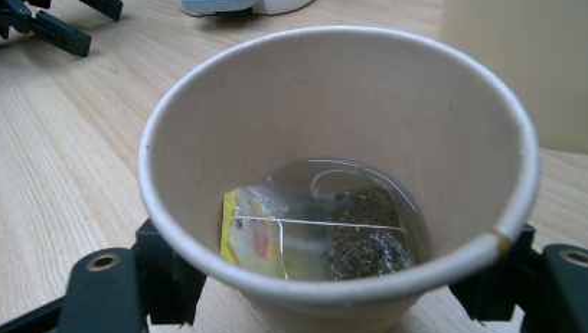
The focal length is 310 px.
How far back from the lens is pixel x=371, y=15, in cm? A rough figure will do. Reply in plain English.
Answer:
Relative to the camera, pixel x=371, y=15 sits at a depth of 28 cm.
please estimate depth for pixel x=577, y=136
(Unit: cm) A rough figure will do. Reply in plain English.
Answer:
Looking through the camera, pixel x=577, y=136 is about 15 cm away.
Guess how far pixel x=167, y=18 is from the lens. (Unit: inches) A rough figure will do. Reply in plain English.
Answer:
Pixel x=167, y=18 sits 13 in from the camera.
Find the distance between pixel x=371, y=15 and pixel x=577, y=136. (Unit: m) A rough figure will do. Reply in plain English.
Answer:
Measured point to point, pixel x=371, y=15 and pixel x=577, y=136 are 0.19 m apart.
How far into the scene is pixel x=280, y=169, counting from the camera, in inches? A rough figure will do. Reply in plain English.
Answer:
Looking through the camera, pixel x=280, y=169 is about 5 in away.
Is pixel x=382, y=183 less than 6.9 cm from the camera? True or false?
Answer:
False.
